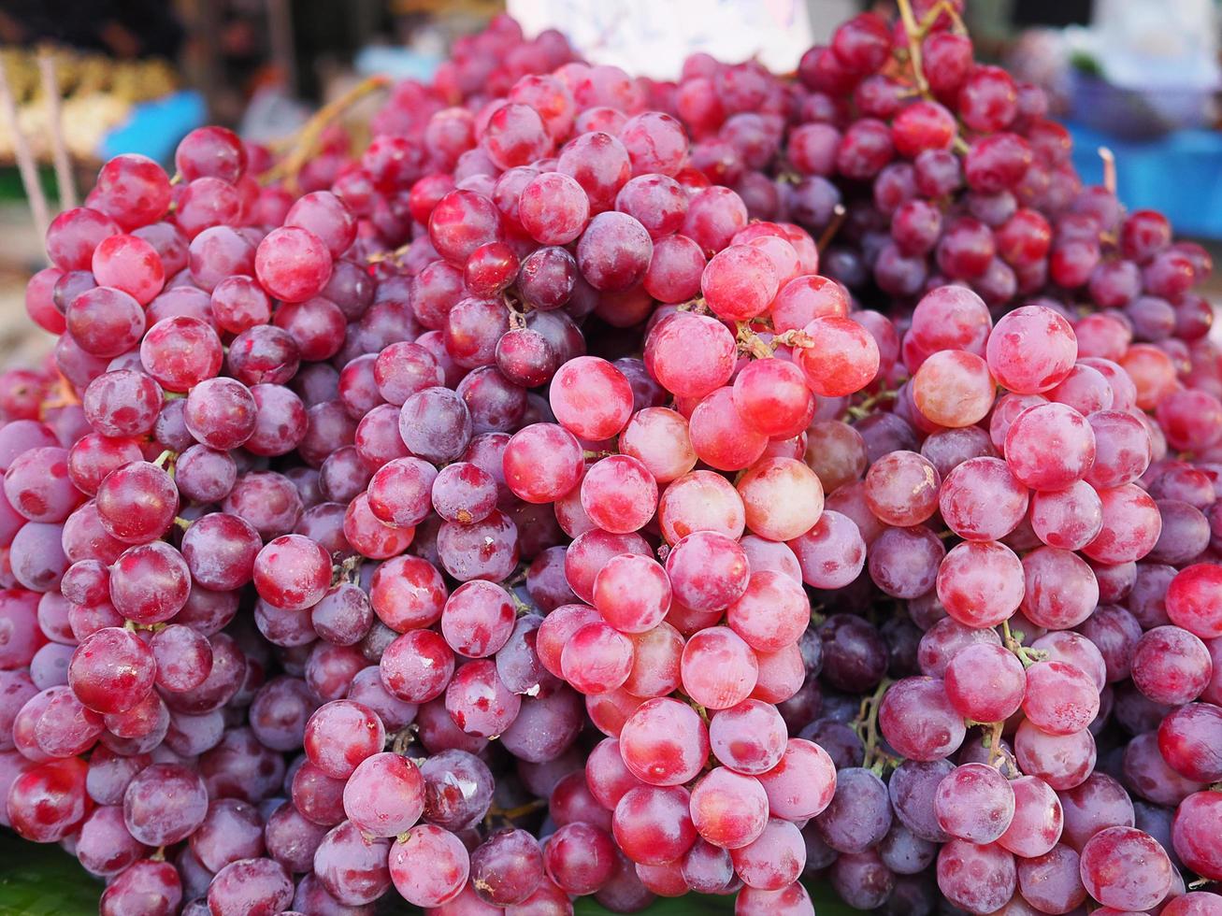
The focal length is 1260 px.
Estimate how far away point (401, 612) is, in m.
0.28
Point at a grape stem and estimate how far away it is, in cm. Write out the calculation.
Position in the image: (318, 128)
Endpoints: (269, 183), (379, 75)
Apparent span = sqrt((379 - 269)^2 + (183 - 75)^2) = 154 px
Actual span: about 5.0 cm
Depth = focal length * actual span / apparent span = 1260 * 5.0 / 154 = 40.9 cm
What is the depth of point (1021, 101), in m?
0.36
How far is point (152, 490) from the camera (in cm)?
27.4
